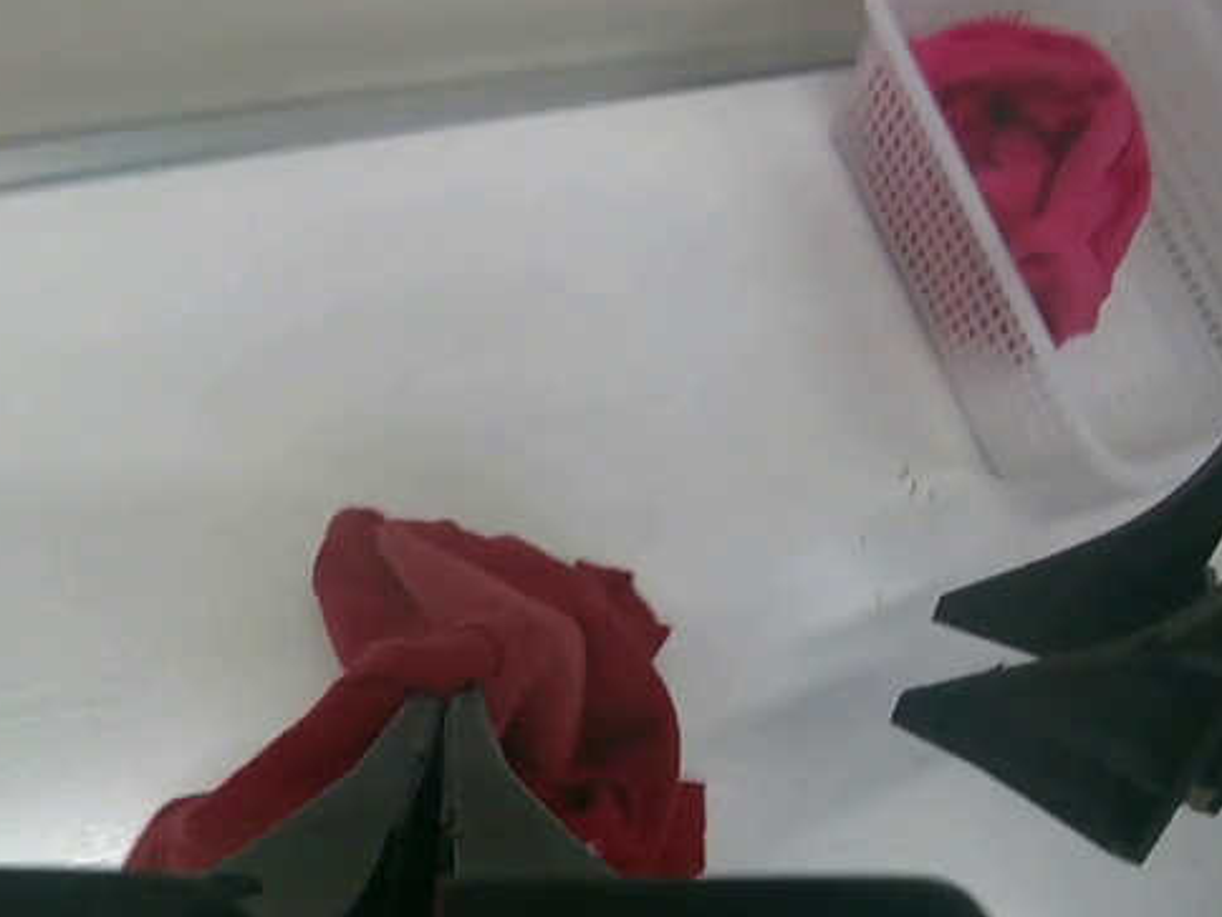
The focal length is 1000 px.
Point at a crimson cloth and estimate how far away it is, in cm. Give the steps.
Position in the image: (1036, 107)
Edges: (982, 196), (1139, 120)
Size in pixels = sqrt((1139 - 982)^2 + (196 - 120)^2) = 174 px
Physical size: about 10.1 cm
Depth = focal length * physical size / size in pixels = 1000 * 10.1 / 174 = 58.0 cm
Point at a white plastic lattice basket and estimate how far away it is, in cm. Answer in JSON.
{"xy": [1182, 362], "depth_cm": 69.7}
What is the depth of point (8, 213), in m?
0.517
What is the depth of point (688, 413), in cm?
59.3
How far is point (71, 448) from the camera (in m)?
0.497
